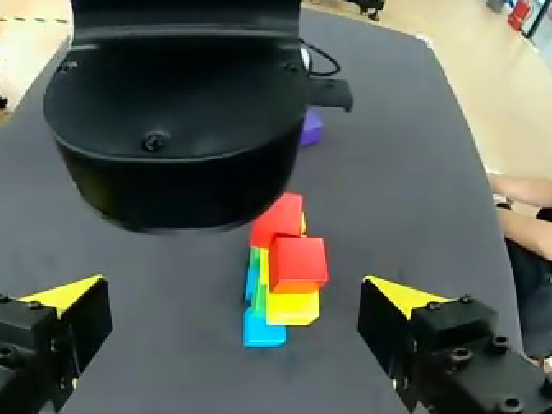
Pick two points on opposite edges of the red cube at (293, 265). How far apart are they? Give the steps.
Real span ≈ 3.4 cm
Edge pixels: (270, 265), (326, 265)
Apparent span = 326 - 270 = 56 px
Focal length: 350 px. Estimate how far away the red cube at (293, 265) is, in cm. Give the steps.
Distance from the camera = focal length × real span / apparent span = 350 × 3.4 / 56 = 21.2 cm
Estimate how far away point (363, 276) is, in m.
0.319
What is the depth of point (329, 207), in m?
0.365
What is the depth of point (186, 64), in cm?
8.5
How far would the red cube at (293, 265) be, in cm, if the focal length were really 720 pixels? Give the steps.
Distance from the camera = focal length × real span / apparent span = 720 × 3.4 / 56 = 43.7 cm
